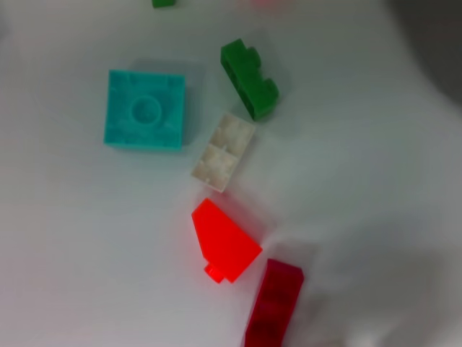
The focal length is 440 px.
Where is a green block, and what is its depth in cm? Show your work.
Position in the image: (249, 69)
Opposite edges: (231, 42), (270, 113)
Apparent size = sqrt((270 - 231)^2 + (113 - 42)^2) = 81 px
Physical size: about 3.4 cm
Depth = focal length * physical size / apparent size = 440 * 3.4 / 81 = 18.5 cm
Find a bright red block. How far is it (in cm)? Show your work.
Position in the image: (225, 242)
Opposite edges: (193, 222), (244, 269)
Apparent size = sqrt((244 - 193)^2 + (269 - 222)^2) = 69 px
Physical size: about 2.9 cm
Depth = focal length * physical size / apparent size = 440 * 2.9 / 69 = 18.5 cm
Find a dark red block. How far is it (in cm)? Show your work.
Position in the image: (274, 304)
Opposite edges: (254, 301), (292, 313)
Apparent size = sqrt((292 - 254)^2 + (313 - 301)^2) = 40 px
Physical size: about 1.6 cm
Depth = focal length * physical size / apparent size = 440 * 1.6 / 40 = 17.6 cm
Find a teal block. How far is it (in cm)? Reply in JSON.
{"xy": [145, 108], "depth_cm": 18.6}
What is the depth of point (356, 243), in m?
0.192
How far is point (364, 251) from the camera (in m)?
0.192
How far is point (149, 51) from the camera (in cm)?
19.8
